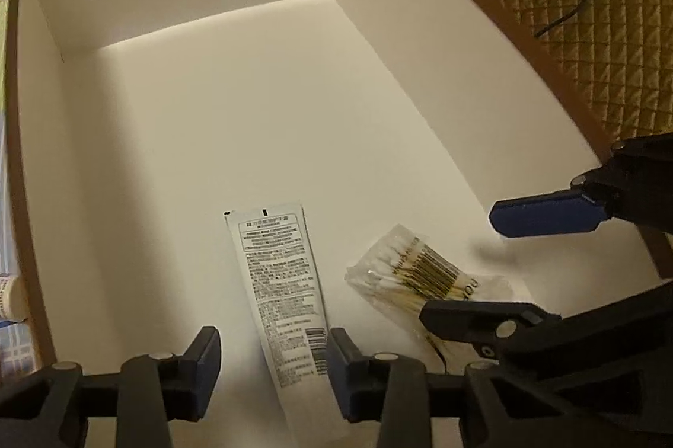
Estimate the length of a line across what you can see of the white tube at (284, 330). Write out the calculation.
Actual size ≈ 3.5 cm
Endpoints: (259, 336), (326, 320)
Apparent size = sqrt((326 - 259)^2 + (336 - 320)^2) = 69 px
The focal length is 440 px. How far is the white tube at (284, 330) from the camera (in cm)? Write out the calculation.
Depth = focal length * actual size / apparent size = 440 * 3.5 / 69 = 22.3 cm
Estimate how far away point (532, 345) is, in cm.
10.6
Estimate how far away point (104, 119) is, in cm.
28.8
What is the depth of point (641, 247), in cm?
15.3
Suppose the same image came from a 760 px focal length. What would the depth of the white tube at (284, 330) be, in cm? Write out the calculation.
Depth = focal length * actual size / apparent size = 760 * 3.5 / 69 = 38.6 cm
